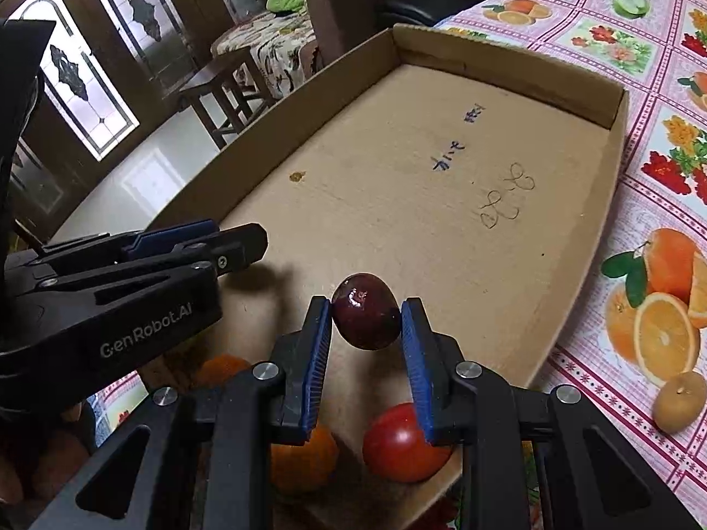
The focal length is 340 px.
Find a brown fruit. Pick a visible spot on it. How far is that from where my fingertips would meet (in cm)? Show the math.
Where the fingertips would meet: at (366, 313), depth ≈ 12.9 cm
Brown fruit: at (365, 311), depth ≈ 11.6 cm
Ahead = object depth − fingertip depth = 11.6 − 12.9 = -1.3 cm
Right of the fingertips ≈ -0.1 cm
Down from the fingertips ≈ -0.4 cm
Distance = √(ahead² + right² + down²) = √((-1.3)² + (-0.1)² + (-0.4)²) = 1.4 cm
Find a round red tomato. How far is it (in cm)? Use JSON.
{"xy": [398, 455], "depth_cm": 9.2}
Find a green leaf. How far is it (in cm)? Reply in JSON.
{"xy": [615, 267], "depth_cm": 13.8}
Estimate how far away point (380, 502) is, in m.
0.10
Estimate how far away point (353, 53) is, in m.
0.25
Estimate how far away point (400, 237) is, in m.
0.18
